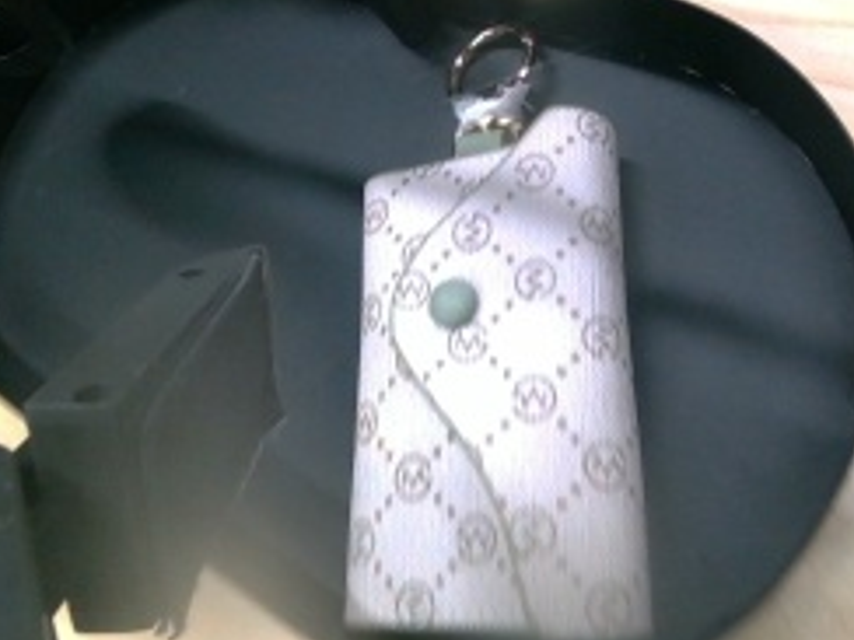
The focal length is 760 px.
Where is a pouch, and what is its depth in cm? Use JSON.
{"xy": [502, 400], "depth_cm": 15.0}
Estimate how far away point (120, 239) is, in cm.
24.0
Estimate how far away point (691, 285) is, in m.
0.169
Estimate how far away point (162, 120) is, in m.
0.253
